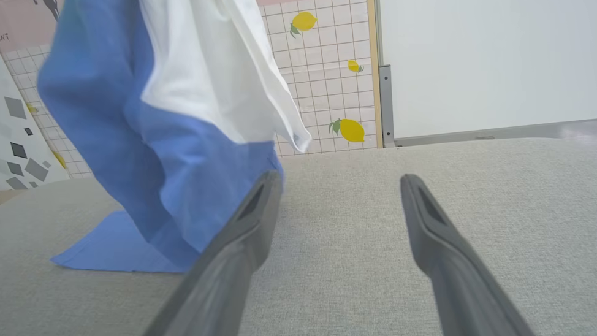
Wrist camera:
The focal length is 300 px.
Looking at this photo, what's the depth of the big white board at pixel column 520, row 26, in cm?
The big white board at pixel column 520, row 26 sits about 89.7 cm away.
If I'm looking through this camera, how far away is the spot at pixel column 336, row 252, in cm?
The depth is 30.4 cm.
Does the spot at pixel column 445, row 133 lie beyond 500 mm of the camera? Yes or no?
Yes
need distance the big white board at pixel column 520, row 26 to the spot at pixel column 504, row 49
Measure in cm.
Estimated: 8.2 cm.
